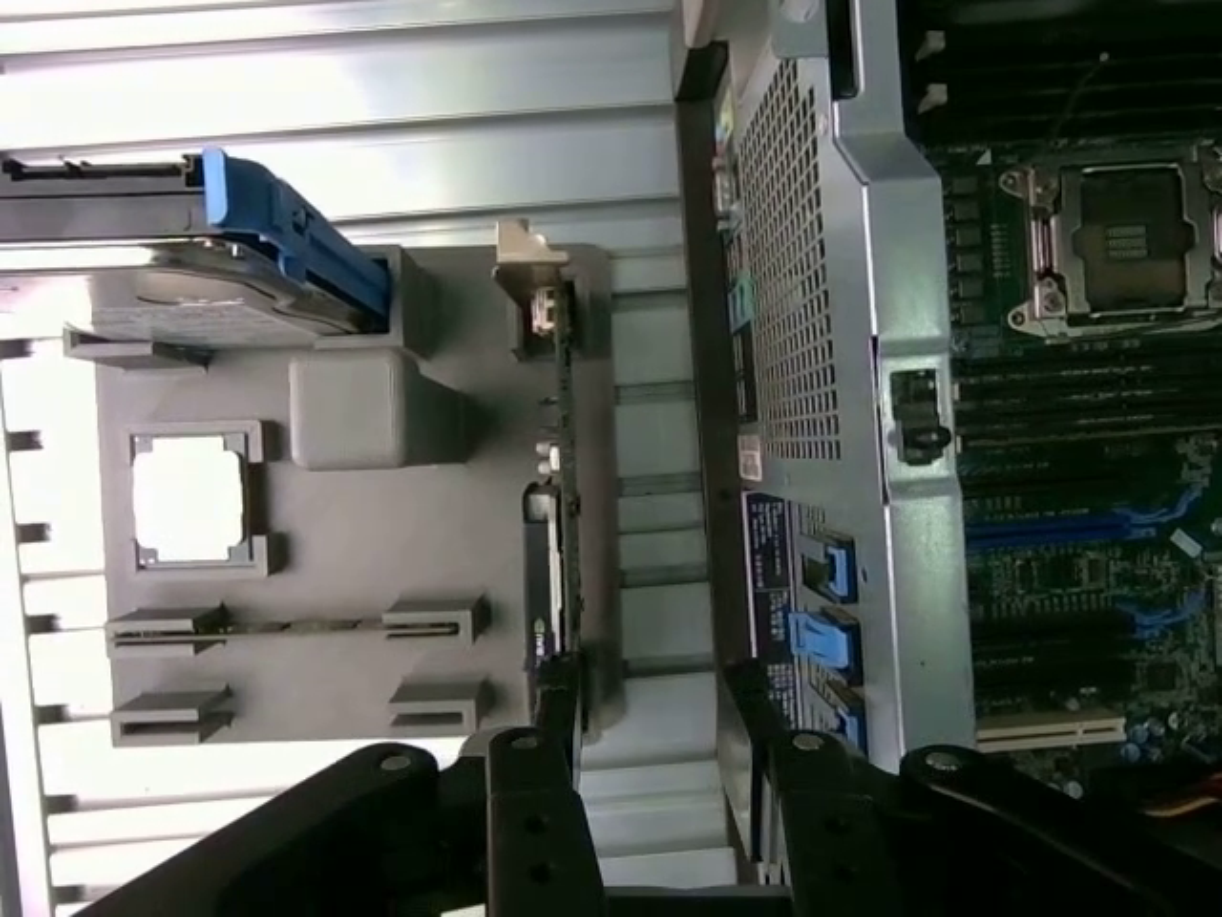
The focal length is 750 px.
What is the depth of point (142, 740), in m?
0.294
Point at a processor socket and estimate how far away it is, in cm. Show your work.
Location: (1121, 234)
Edge pixels: (1110, 158), (1120, 332)
Size in pixels = sqrt((1120 - 1110)^2 + (332 - 158)^2) = 174 px
Actual size ≈ 7.0 cm
Distance from the camera = focal length * actual size / size in pixels = 750 * 7.0 / 174 = 30.2 cm
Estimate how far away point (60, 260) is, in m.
0.170
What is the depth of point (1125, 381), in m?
0.305
